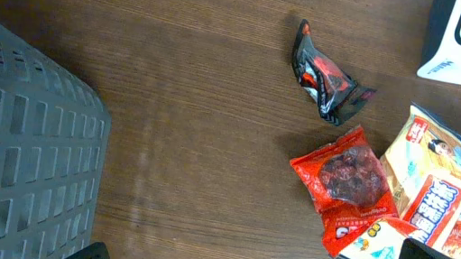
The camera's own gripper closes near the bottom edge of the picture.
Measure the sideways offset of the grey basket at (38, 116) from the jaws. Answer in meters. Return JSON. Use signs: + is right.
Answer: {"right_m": -0.164}
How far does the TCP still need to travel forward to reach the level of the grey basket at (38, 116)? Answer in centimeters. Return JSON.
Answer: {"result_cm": 13.7}
